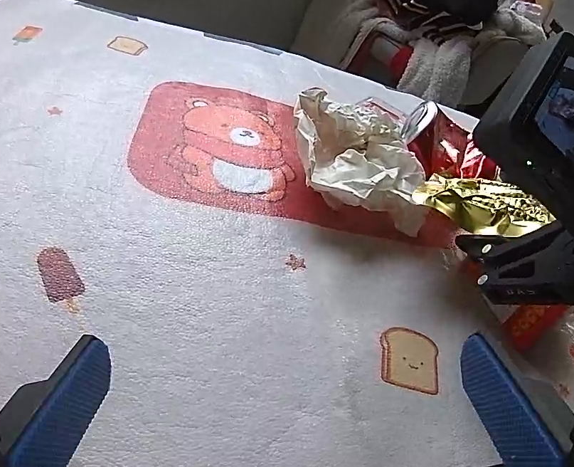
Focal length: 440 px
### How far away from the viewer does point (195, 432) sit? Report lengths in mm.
177 mm

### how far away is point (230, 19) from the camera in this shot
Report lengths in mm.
1181 mm

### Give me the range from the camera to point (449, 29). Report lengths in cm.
99.9 cm

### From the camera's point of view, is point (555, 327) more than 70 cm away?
no

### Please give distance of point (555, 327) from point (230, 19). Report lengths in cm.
119.1 cm

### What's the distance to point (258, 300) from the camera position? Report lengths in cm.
24.3 cm

